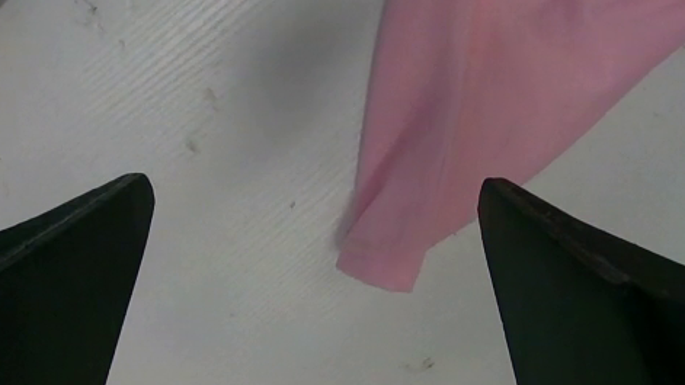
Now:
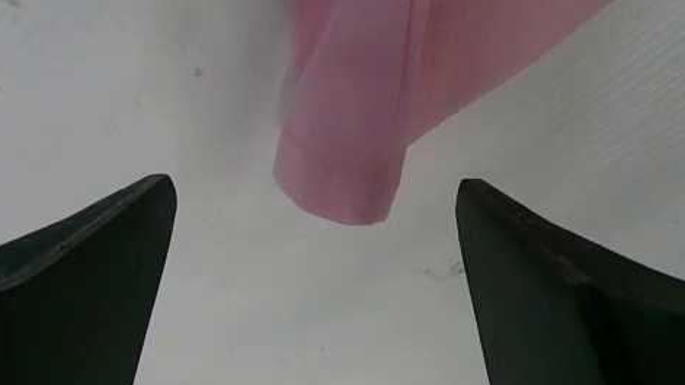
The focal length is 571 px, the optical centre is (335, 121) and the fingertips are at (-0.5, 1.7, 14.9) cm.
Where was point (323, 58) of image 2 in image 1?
[386, 191]
